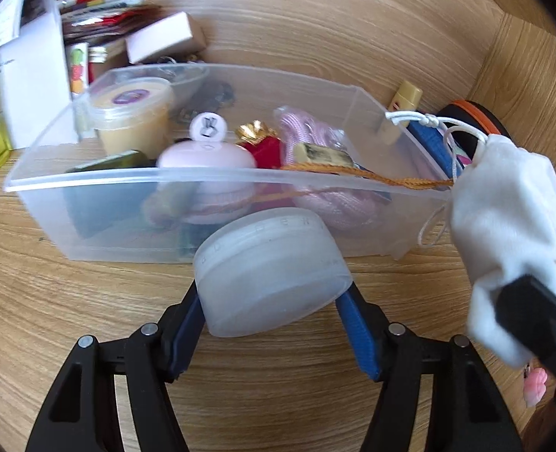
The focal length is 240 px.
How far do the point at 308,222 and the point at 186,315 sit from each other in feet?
0.20

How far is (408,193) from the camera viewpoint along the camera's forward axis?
10.7 centimetres

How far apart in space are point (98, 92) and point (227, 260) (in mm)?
170

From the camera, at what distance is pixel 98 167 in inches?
4.04

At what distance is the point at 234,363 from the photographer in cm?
10.6

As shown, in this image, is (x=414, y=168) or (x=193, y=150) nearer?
(x=193, y=150)

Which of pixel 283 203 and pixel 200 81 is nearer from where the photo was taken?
pixel 283 203

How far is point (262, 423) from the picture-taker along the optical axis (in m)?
0.09

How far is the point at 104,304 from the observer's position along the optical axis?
10.4cm

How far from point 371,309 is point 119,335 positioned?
0.413 feet

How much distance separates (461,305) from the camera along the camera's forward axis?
0.529 ft

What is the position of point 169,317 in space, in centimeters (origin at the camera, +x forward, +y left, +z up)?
(8.0, 4.2, -3.5)

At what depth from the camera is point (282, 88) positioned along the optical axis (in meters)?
0.20

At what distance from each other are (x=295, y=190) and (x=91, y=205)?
3.41 inches

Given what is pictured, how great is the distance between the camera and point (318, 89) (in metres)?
0.20

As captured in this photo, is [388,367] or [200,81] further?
[200,81]

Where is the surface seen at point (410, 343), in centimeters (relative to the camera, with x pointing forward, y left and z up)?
(6.4, -4.5, -4.0)

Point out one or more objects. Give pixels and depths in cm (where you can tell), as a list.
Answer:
- wooden worktop [81, 273]: 10.9 cm
- clear plastic bin [127, 204]
- frosted round jar [270, 273]: 7.8 cm
